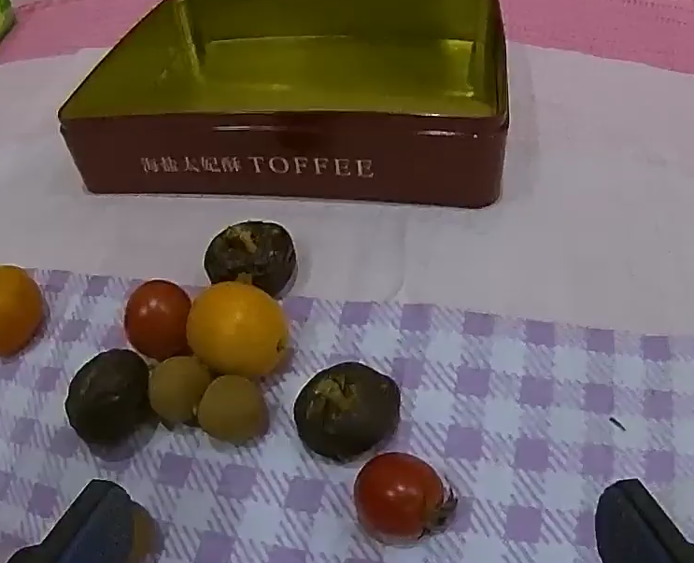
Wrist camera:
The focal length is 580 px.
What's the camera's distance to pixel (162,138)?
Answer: 10.7in.
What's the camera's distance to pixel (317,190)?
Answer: 11.1in.
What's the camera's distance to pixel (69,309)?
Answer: 10.0in.
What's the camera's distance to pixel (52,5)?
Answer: 21.7in.
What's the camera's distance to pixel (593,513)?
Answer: 6.9in.
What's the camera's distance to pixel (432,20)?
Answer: 14.6in.
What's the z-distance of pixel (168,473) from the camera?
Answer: 7.8in.
